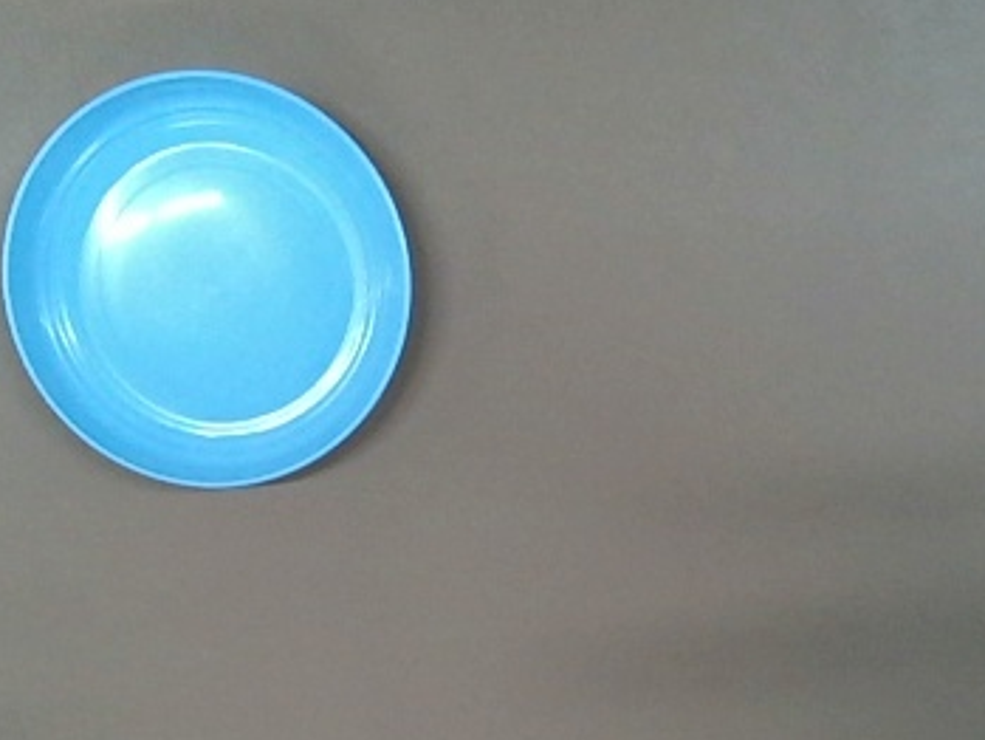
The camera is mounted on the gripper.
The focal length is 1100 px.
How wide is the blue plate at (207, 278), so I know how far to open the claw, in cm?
20.2 centimeters.
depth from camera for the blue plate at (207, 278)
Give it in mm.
548 millimeters.
